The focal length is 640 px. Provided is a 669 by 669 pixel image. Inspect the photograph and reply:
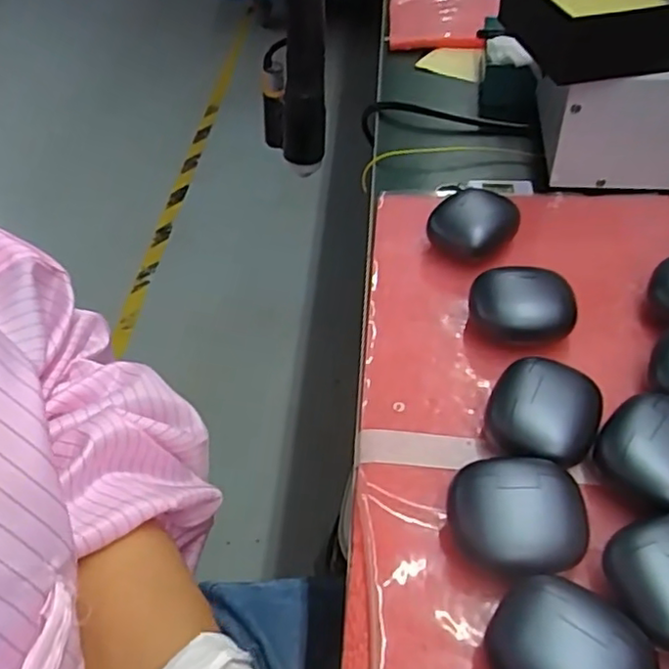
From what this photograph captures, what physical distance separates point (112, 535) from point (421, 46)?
589mm

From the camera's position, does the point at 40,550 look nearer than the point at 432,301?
Yes

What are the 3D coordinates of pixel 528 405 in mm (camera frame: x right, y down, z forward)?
(92, 34, 302)

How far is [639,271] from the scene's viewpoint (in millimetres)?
399

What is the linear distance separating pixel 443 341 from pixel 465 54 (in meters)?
0.389

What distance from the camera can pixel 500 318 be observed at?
1.157ft

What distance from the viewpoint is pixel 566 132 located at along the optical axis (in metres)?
0.431

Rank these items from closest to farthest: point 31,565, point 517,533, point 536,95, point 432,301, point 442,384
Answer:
point 31,565, point 517,533, point 442,384, point 432,301, point 536,95

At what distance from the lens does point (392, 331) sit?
1.242ft

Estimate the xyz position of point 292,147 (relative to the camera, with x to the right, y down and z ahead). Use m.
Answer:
(-0.035, -0.155, 0.529)

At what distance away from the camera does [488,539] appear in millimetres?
264

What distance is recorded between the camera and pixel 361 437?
13.08 inches

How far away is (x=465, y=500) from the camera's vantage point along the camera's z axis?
0.274m

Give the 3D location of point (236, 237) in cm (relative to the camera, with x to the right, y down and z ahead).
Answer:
(-36.4, -36.0, 236.0)

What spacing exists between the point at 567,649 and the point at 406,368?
16.5 centimetres

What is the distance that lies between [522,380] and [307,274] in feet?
6.483

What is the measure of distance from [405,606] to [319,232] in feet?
6.615

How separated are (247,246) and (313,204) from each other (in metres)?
0.296

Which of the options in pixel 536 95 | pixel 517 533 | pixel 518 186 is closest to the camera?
pixel 517 533

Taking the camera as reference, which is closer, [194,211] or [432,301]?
[432,301]

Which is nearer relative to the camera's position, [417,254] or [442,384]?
[442,384]

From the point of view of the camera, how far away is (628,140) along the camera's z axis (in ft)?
1.405

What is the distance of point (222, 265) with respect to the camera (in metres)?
2.359
